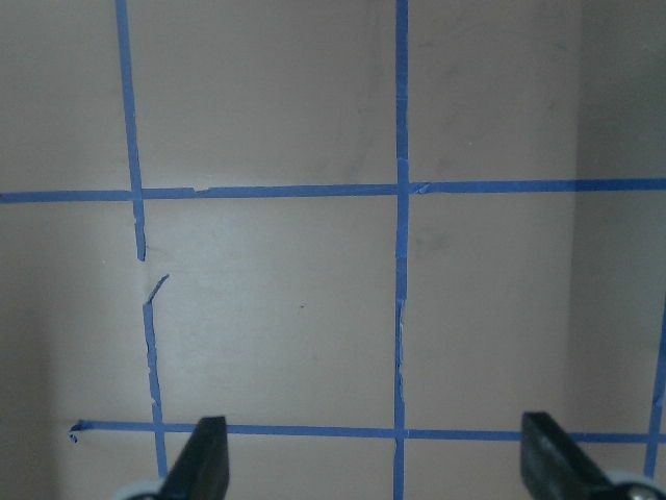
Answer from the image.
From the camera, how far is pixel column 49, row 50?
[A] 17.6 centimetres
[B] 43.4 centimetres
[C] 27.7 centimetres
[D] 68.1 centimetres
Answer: [B]
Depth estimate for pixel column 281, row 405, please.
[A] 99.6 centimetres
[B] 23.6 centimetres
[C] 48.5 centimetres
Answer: [C]
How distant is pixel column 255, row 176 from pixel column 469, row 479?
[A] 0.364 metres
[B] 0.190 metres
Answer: [A]
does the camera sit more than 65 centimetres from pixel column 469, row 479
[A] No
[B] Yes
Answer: [A]
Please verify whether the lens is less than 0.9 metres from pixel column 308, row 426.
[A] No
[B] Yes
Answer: [B]
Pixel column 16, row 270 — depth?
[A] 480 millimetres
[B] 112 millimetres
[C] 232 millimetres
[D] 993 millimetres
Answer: [A]
